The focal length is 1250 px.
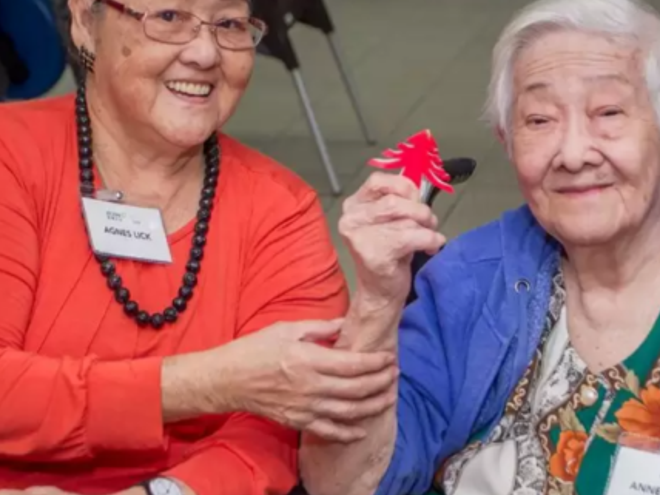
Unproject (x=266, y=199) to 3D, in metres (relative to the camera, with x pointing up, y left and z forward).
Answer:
(0.07, 0.09, 1.78)

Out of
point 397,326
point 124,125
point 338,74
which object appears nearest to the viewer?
point 397,326

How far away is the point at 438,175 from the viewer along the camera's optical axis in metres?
1.36

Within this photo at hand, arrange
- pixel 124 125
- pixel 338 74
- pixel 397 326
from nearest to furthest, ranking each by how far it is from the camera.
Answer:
pixel 397 326 < pixel 124 125 < pixel 338 74

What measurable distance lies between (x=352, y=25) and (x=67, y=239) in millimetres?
5353

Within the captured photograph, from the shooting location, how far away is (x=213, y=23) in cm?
174

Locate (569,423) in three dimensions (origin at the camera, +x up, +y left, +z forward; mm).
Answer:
(-223, -304, 1586)

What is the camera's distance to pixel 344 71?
485 cm

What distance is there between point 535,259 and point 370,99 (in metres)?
3.89

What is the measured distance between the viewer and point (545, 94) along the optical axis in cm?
158

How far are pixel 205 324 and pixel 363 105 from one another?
12.3 feet

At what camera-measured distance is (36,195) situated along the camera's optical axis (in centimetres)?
171

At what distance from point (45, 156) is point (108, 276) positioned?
195 mm

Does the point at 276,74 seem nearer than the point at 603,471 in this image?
No

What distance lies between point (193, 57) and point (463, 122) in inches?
140

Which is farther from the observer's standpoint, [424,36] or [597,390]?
[424,36]

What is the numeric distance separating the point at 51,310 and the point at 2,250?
0.36 feet

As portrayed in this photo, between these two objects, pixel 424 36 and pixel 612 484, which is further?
pixel 424 36

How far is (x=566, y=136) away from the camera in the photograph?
1.56 m

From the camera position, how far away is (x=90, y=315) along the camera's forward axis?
1.70 meters

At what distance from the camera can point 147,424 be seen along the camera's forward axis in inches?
61.9

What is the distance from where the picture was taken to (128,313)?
5.60 ft

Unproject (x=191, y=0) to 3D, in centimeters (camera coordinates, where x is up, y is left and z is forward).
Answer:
(34, 19, 172)
